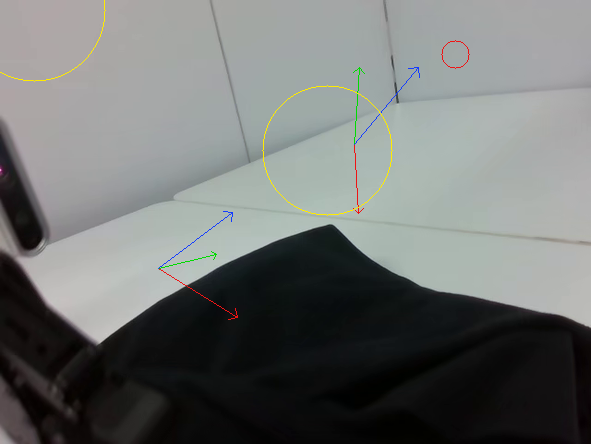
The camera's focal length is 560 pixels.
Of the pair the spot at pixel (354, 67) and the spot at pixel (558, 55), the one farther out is the spot at pixel (354, 67).
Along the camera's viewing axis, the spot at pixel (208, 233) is 62.7 cm out.
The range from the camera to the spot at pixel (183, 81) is 85.2 cm.
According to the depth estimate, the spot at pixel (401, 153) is 78.0 cm from the camera.
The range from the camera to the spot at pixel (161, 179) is 85.4 cm.
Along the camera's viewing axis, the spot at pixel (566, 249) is 40.6 cm out.
